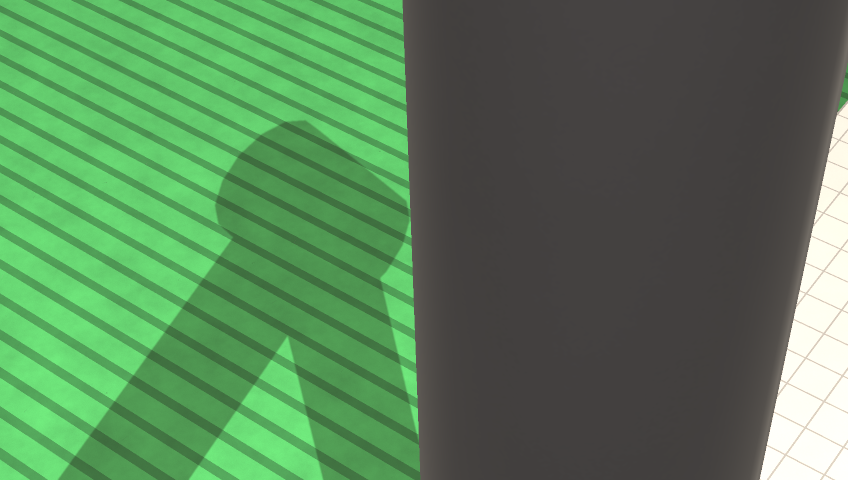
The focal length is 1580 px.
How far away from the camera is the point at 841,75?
0.176 metres

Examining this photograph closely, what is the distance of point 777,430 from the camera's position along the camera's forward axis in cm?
73.4

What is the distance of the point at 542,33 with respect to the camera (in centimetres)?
15.3

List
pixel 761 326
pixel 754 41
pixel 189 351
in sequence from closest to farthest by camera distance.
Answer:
pixel 754 41
pixel 761 326
pixel 189 351

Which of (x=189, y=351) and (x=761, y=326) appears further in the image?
(x=189, y=351)

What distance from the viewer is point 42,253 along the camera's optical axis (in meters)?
2.054

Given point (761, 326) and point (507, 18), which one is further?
point (761, 326)

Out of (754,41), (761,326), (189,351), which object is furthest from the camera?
(189,351)

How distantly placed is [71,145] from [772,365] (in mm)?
2082

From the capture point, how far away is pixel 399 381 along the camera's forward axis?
188.6 cm

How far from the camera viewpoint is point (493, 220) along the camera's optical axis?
176 mm

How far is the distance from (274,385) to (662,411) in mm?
1713

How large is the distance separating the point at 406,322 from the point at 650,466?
1.757 m

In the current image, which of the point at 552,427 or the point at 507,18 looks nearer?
the point at 507,18

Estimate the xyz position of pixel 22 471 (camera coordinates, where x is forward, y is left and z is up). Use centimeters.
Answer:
(180.2, 45.7, -26.4)

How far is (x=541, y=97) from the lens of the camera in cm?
15.9

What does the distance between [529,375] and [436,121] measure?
3.5 centimetres

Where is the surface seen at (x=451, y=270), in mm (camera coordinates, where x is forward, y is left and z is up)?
(187, -3, -4)

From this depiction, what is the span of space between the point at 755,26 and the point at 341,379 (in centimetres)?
175.3

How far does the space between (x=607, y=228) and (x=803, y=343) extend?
2.055 ft

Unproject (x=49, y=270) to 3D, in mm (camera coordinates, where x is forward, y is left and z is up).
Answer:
(2031, 481, -39)

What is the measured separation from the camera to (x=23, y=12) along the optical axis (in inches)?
95.70

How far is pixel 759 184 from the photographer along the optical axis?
169mm
